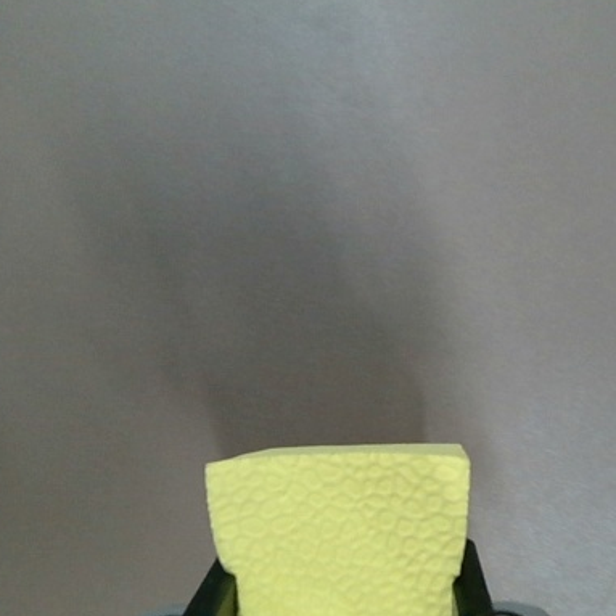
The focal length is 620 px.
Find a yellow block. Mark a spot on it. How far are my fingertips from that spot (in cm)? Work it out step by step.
Where the fingertips would meet: pixel (350, 568), depth ≈ 16.4 cm
Yellow block: pixel (340, 539), depth ≈ 13.6 cm
Ahead = object depth − fingertip depth = 13.6 − 16.4 = -2.8 cm
Right of the fingertips ≈ 0.0 cm
Down from the fingertips ≈ -1.7 cm
Straight-line distance = √(ahead² + right² + down²) = √((-2.8)² + 0.0² + (-1.7)²) = 3.3 cm
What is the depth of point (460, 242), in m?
0.229
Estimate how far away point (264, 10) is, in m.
0.236
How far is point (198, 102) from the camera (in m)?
0.237
